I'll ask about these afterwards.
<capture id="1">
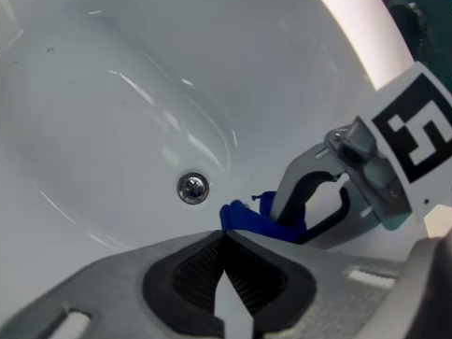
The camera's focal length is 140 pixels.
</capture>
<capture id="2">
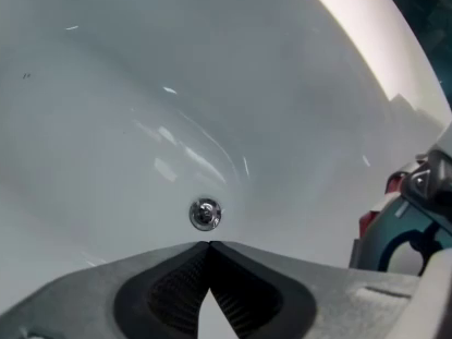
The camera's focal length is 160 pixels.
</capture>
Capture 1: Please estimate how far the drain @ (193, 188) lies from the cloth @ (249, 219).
Roughly 170 millimetres.

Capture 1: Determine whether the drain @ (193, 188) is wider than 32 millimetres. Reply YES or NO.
YES.

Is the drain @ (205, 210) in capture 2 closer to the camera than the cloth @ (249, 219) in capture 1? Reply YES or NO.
NO.

